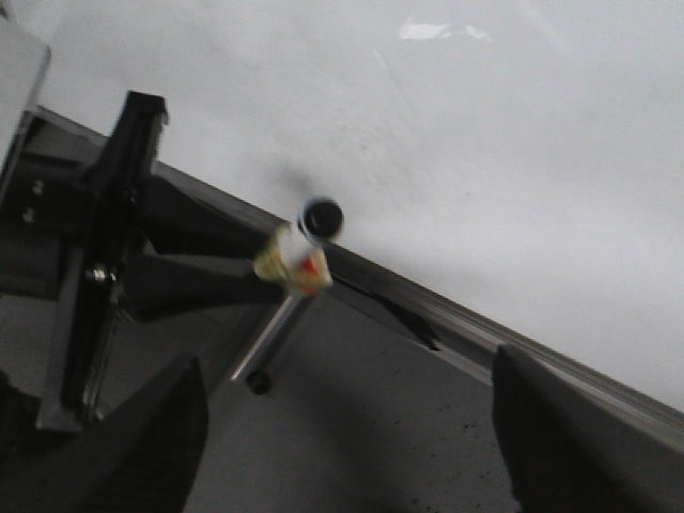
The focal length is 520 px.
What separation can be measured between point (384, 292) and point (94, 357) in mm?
181

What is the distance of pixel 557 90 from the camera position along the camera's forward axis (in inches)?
8.89

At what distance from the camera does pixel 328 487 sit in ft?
3.917

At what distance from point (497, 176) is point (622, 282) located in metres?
0.074

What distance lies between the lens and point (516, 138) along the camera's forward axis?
246mm

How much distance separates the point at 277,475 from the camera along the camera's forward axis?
127.1 cm

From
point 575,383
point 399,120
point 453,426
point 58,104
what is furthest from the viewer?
point 453,426

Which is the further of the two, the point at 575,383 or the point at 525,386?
the point at 575,383

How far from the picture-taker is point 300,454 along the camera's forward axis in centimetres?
126.3

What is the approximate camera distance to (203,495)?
134.1cm

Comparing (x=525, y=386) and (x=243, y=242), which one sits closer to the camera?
(x=525, y=386)

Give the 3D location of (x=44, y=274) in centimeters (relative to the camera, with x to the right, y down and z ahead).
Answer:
(-12.4, 1.2, 21.7)

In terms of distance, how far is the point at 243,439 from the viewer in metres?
1.362

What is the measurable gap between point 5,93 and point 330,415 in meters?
1.207

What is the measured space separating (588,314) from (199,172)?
1.179ft

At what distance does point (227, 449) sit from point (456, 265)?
1.250m

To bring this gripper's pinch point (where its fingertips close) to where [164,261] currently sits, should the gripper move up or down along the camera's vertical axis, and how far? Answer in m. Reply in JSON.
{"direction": "up", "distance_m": 0.025}

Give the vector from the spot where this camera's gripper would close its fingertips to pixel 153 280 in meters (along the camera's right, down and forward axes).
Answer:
(-0.077, -0.018, 0.092)

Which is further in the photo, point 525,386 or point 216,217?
point 216,217

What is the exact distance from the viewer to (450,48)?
0.258m

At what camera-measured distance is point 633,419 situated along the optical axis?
0.802ft

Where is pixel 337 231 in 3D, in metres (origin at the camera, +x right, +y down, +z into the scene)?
(-0.003, -0.004, 0.163)

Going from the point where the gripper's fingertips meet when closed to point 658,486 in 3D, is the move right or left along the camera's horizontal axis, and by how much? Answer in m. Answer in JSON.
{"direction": "right", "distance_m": 0.037}

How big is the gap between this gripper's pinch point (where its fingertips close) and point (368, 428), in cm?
116.6

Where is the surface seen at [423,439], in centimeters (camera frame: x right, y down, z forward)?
(16.8, 42.1, 113.8)

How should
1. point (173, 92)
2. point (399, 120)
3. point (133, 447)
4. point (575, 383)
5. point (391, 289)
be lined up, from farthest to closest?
point (173, 92) → point (391, 289) → point (399, 120) → point (575, 383) → point (133, 447)

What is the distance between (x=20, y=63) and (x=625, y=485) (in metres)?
0.187
